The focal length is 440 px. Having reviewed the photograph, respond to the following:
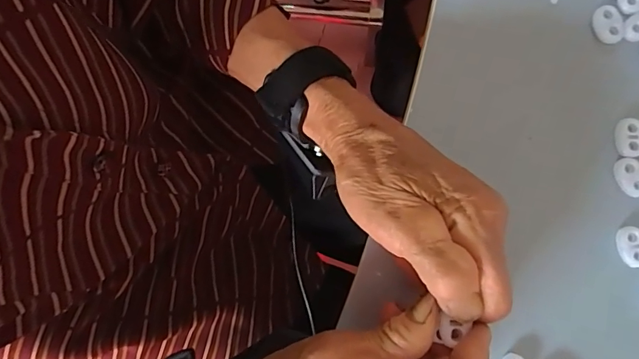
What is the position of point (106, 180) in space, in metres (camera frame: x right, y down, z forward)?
(-0.127, 0.000, 0.265)

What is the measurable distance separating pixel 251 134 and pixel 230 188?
5.2 centimetres

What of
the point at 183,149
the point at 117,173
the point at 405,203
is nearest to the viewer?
the point at 405,203

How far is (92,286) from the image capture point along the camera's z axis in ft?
0.995

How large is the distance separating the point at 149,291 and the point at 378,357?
0.240 m

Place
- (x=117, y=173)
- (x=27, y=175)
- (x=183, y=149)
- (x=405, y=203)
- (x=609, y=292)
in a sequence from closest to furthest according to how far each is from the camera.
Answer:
1. (x=405, y=203)
2. (x=27, y=175)
3. (x=609, y=292)
4. (x=117, y=173)
5. (x=183, y=149)

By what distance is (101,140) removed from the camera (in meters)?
0.239

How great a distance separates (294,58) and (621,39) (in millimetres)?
187

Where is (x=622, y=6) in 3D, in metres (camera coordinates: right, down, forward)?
(0.174, -0.099, 0.249)

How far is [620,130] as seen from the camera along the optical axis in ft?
0.804

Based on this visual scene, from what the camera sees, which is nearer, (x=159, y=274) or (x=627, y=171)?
(x=627, y=171)

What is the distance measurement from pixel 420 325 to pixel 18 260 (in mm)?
214

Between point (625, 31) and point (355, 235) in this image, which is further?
point (355, 235)

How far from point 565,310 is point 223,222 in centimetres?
27.9

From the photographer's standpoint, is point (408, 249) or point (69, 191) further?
point (69, 191)

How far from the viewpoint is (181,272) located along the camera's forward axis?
1.246ft

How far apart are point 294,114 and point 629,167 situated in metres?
0.189

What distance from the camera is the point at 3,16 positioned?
0.603 ft

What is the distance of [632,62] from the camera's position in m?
0.249

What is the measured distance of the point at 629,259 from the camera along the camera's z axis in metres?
0.240

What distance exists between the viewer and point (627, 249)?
0.786 ft

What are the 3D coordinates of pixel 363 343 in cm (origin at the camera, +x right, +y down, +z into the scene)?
(2.0, 7.3, 19.7)

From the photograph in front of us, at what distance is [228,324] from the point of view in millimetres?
397
